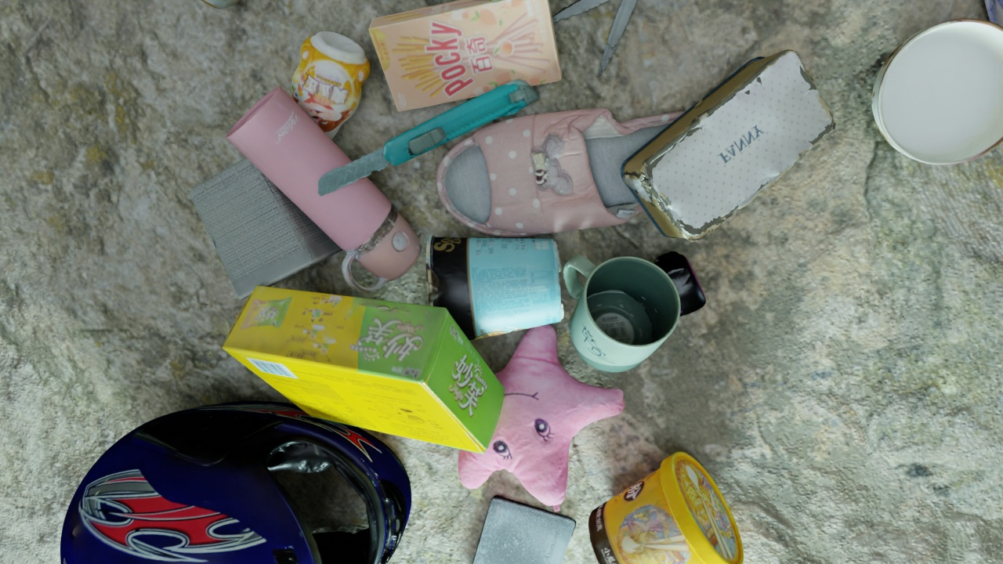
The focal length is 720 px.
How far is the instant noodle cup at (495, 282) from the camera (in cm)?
67.8
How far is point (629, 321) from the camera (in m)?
0.618
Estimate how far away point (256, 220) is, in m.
0.652
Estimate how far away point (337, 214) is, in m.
0.626
